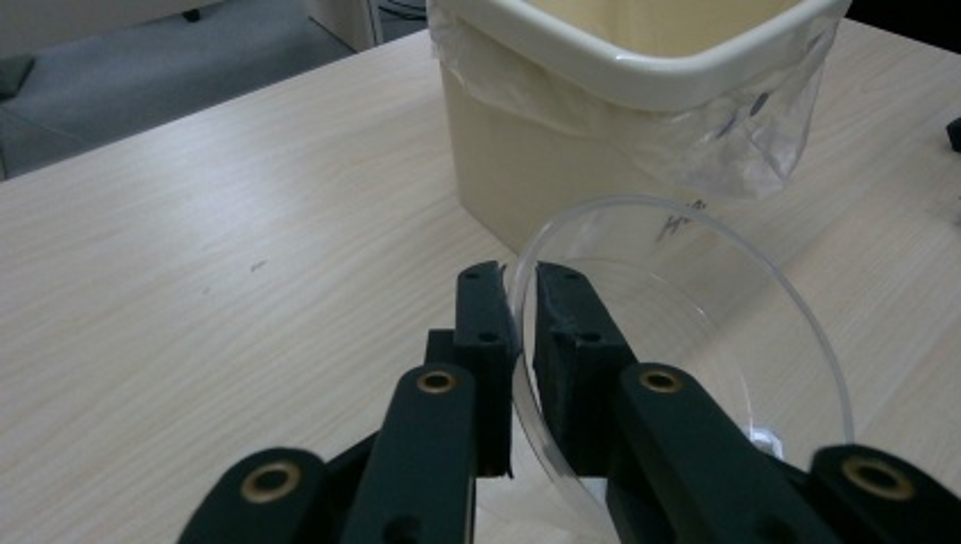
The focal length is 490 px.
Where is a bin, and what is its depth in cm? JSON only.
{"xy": [619, 96], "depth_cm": 17.6}
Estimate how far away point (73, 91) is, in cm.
168.9
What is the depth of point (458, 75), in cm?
23.8
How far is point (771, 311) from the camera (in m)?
0.166
